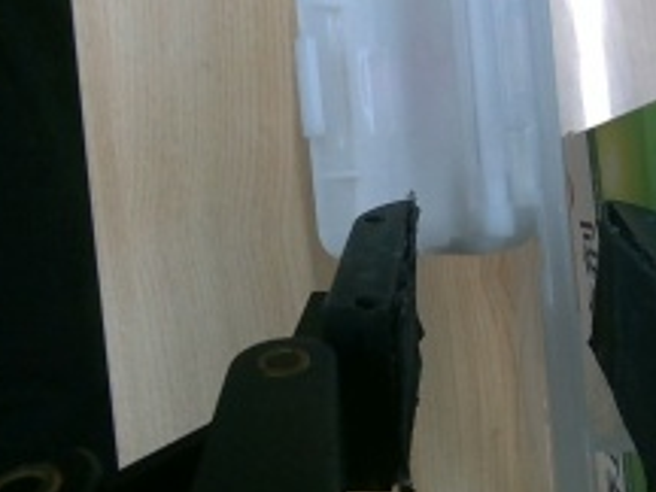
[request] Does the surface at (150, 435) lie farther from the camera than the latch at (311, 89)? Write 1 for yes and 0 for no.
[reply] 1
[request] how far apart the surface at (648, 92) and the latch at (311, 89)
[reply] The real-world distance between the surface at (648, 92) and the latch at (311, 89) is approximately 10.2 cm.
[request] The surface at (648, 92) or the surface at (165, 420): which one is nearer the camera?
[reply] In the comparison between the surface at (648, 92) and the surface at (165, 420), the closer to the camera is the surface at (648, 92).
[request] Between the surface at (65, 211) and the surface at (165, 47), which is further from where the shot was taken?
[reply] Ranking the surface at (165, 47) and the surface at (65, 211) by depth, the farther comes out as the surface at (65, 211).
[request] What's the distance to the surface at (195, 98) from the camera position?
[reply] The camera sees the surface at (195, 98) at a depth of 19.3 cm.
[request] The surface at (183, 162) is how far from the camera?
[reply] The camera is separated from the surface at (183, 162) by 19.6 cm.
